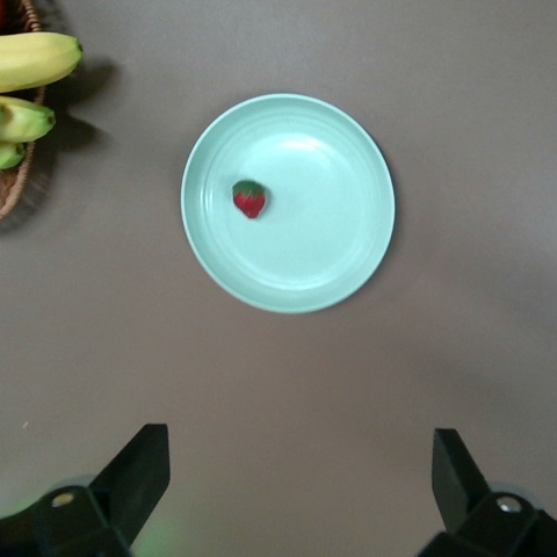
- If someone wrote a plus sign in front of their answer for the length of the bumpy red strawberry @ (x=250, y=196) minus the length of the smooth round mint plate @ (x=298, y=258), did they err?
- Yes
- If a slot were cut just big enough for the bumpy red strawberry @ (x=250, y=196) to pass through lying flat, could the smooth round mint plate @ (x=298, y=258) also pass through it?
- No
